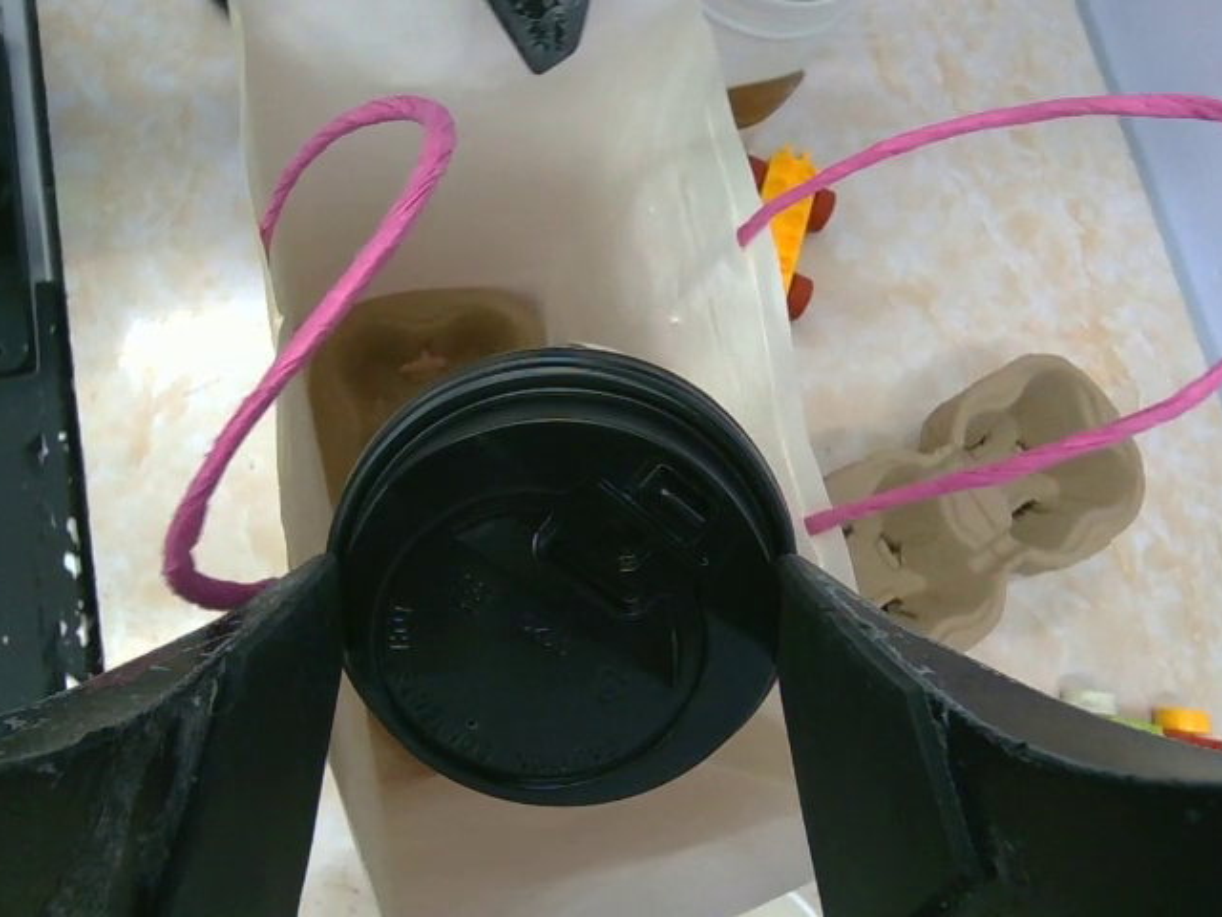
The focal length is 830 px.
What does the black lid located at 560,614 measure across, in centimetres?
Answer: Around 7 centimetres.
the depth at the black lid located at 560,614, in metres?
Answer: Around 0.14 metres.
